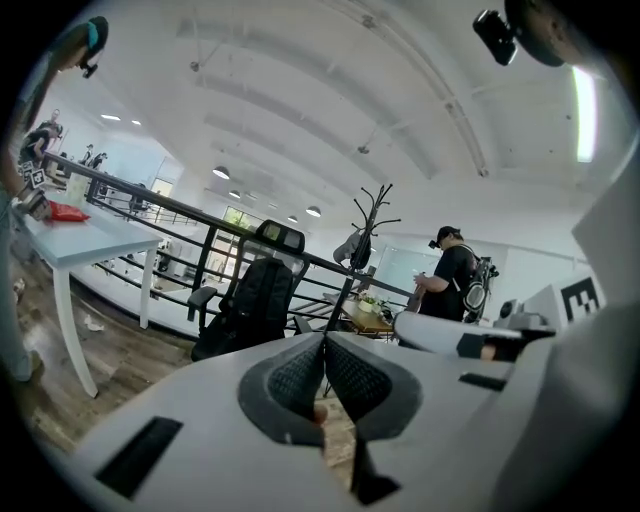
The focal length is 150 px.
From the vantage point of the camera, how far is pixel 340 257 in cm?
110.1

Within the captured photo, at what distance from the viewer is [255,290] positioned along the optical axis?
720mm

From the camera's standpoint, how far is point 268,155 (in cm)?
389.0

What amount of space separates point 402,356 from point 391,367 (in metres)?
0.013

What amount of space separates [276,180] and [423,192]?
458.4 cm

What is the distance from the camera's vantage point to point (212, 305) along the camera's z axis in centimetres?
119.6

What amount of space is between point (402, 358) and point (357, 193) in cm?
505.7

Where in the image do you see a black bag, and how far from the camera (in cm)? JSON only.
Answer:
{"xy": [255, 299], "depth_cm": 72.0}

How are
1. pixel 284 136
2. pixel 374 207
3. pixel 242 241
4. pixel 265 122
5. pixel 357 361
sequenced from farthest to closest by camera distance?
pixel 284 136 > pixel 265 122 > pixel 374 207 > pixel 242 241 > pixel 357 361

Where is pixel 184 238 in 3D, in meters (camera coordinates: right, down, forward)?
(-1.027, -0.131, 0.896)

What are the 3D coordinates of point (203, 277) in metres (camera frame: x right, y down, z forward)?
(-0.935, 0.170, 1.009)

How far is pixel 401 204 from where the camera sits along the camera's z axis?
364.3 cm

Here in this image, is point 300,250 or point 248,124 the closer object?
point 300,250

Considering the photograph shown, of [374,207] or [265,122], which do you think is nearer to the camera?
[374,207]

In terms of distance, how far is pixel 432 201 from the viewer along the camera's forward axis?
291.4cm

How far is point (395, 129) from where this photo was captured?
198.2cm

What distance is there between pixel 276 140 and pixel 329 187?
2.176 meters

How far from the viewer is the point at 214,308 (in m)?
1.187
